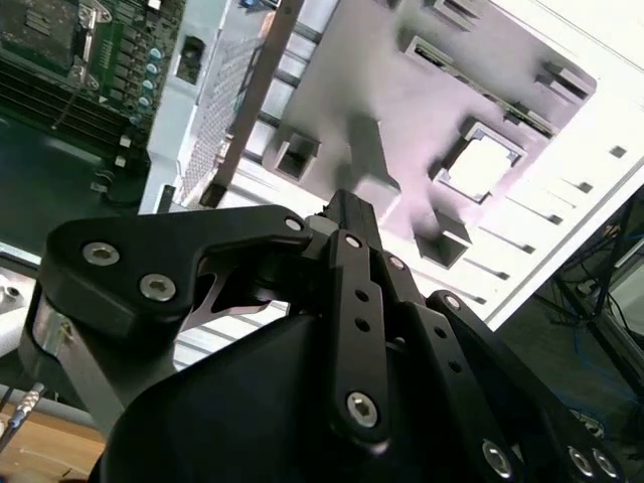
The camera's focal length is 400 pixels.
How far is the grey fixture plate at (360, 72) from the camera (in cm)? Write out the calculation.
Physical size ≈ 21.4 cm
Edges: (315, 54), (529, 164)
Size in pixels = sqrt((529 - 315)^2 + (164 - 54)^2) = 241 px
Depth = focal length * physical size / size in pixels = 400 * 21.4 / 241 = 35.5 cm
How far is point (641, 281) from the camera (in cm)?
125.1
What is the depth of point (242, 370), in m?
0.070
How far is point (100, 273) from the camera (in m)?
0.071
